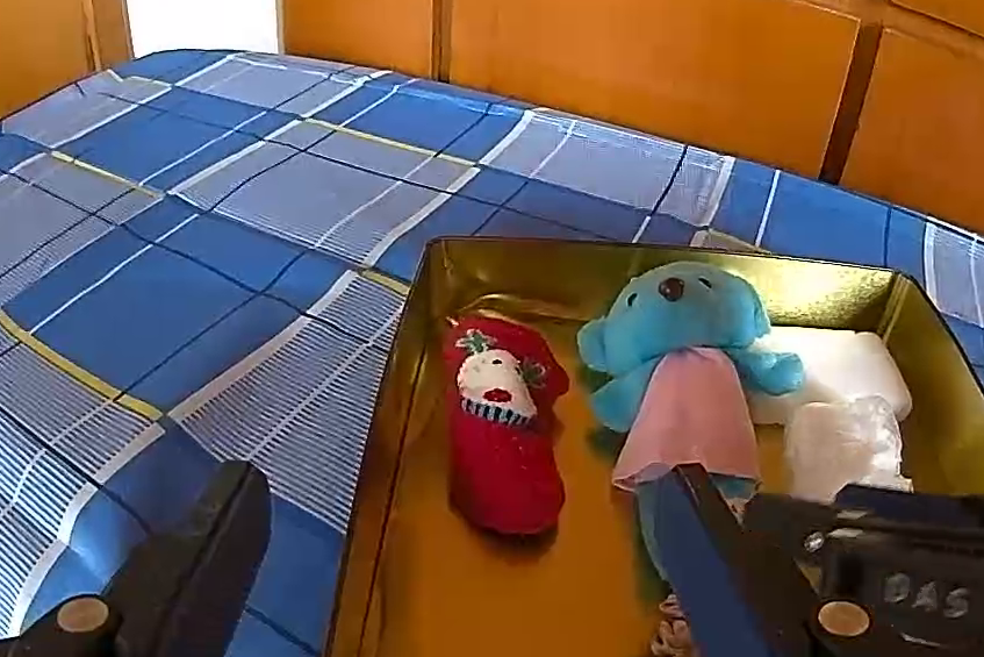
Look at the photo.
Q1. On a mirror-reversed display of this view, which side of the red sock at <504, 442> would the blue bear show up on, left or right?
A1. left

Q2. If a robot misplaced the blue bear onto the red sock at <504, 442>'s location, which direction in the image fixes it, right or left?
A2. right

